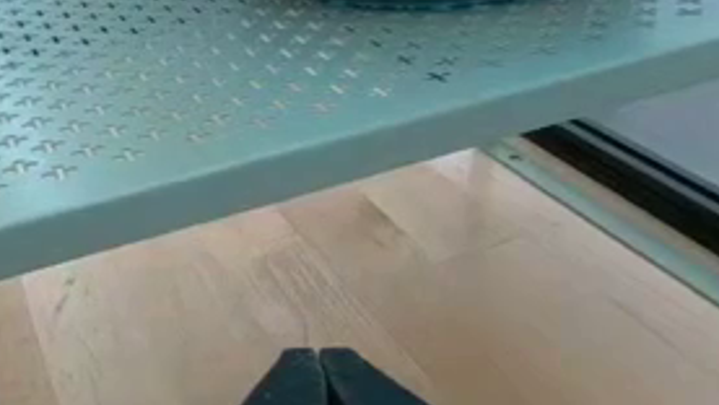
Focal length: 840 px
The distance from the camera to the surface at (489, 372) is 0.34 metres.
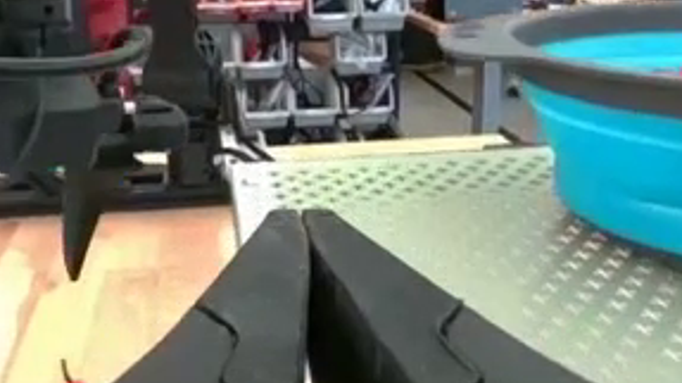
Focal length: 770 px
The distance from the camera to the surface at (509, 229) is 0.34 metres.
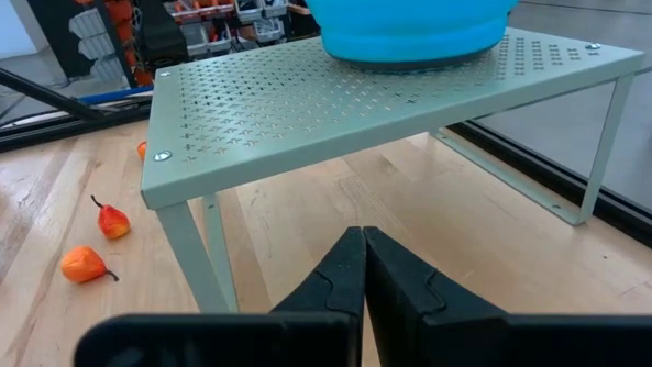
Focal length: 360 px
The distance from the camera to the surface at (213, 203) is 0.41 metres.
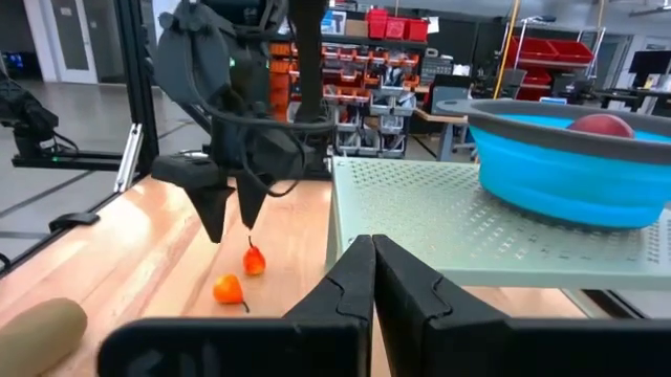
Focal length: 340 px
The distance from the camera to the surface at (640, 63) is 4.04 metres.
